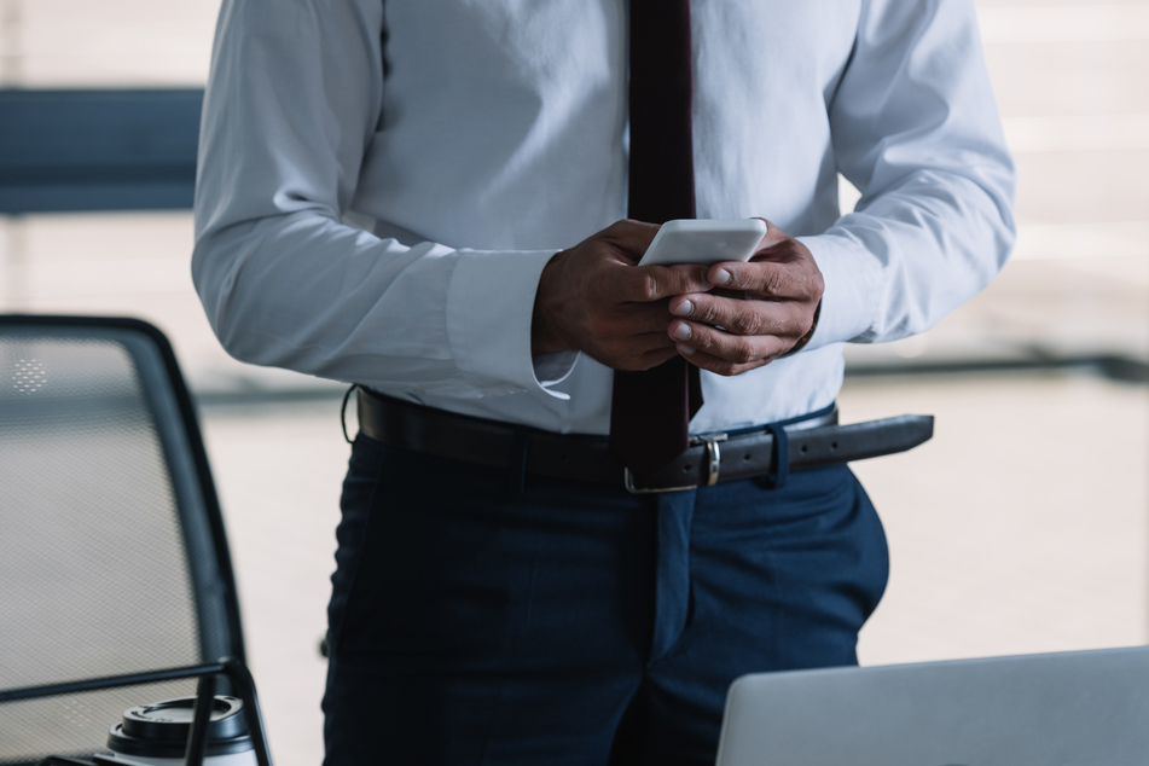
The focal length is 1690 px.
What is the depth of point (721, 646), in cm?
118.8
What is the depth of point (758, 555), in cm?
120.0
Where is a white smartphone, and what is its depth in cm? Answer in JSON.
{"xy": [704, 241], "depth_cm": 96.7}
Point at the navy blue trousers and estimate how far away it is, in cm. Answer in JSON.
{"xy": [575, 609], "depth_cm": 117.2}
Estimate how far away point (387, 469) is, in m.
1.200
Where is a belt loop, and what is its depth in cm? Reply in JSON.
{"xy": [517, 462], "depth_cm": 116.0}
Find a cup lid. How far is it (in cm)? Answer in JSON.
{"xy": [177, 727], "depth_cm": 96.2}
